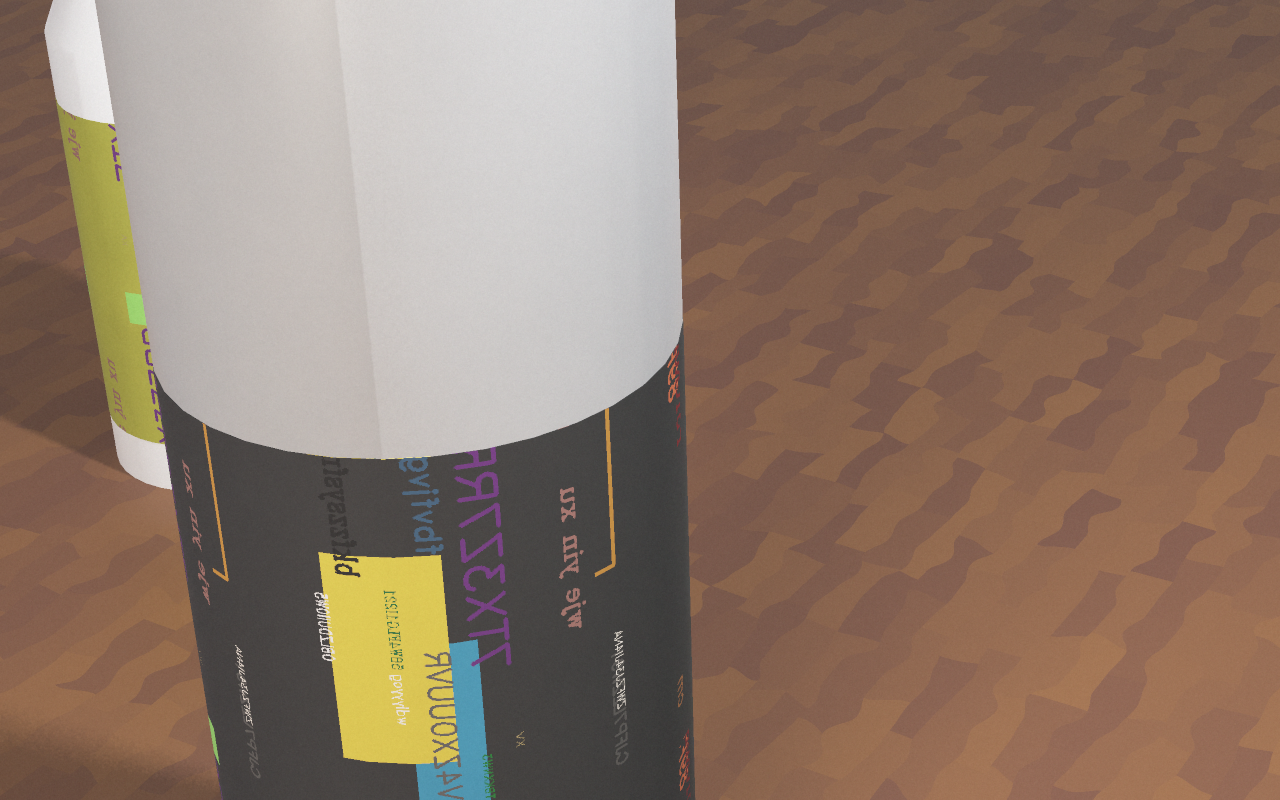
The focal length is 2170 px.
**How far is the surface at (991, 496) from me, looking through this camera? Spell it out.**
Twenty-four inches.

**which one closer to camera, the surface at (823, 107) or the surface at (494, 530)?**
The surface at (494, 530).

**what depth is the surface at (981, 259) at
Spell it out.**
Twenty-nine inches.

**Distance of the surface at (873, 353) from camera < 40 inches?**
Yes.

